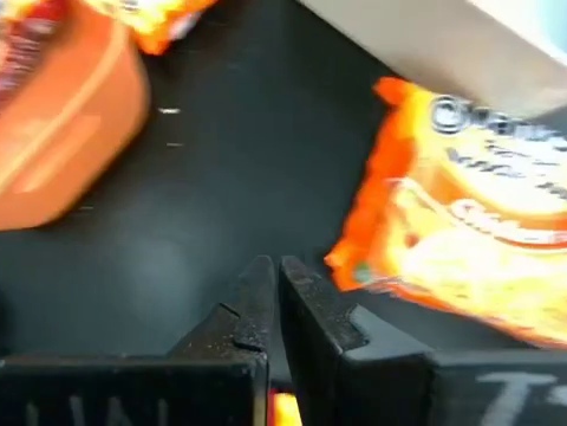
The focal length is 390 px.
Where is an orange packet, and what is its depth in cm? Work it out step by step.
Location: (484, 225)
Endpoints: (465, 315), (521, 119)
Span in the image = √((521 − 465)² + (315 − 119)²) = 204 px
True span ≈ 10.0 cm
Distance = focal length × true span / span in the image = 390 × 10.0 / 204 = 19.1 cm
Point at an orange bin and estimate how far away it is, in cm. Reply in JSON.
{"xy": [12, 130], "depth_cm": 24.4}
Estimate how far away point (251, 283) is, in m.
0.087
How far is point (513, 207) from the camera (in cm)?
18.0
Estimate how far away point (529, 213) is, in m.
0.180
